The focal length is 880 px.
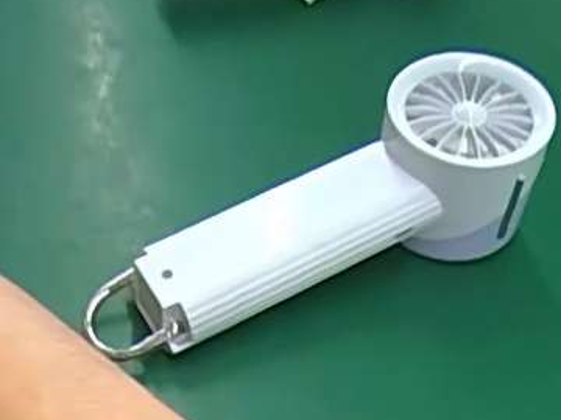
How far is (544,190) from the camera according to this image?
37.9 cm

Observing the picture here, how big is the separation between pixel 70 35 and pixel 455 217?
220mm

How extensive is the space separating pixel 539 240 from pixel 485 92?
68 millimetres

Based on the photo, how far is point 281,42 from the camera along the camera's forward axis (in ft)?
1.596

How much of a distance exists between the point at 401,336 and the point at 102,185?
14.2 centimetres

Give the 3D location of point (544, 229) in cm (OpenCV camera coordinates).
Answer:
(11.0, 0.8, 37.5)

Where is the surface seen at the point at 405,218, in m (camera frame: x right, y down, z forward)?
(0.048, 0.003, 0.337)

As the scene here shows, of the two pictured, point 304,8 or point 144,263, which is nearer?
point 144,263

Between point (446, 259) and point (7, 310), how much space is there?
0.191 metres

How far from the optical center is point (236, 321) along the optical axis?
1.049 feet

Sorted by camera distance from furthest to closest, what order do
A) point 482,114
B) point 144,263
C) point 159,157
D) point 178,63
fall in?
point 178,63
point 159,157
point 482,114
point 144,263

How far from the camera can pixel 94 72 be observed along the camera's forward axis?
0.422 m

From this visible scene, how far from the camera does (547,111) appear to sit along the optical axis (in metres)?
0.341

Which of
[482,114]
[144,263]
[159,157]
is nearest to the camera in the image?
[144,263]

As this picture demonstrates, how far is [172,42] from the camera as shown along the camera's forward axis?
1.523ft

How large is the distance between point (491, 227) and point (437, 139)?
0.046 metres

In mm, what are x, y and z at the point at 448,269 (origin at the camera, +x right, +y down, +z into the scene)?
(68, 25, 364)

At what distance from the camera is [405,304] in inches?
13.84

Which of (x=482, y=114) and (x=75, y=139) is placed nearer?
(x=482, y=114)

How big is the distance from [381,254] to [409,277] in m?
0.019

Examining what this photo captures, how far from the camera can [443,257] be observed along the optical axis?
36.3 centimetres

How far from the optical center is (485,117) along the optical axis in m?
0.344
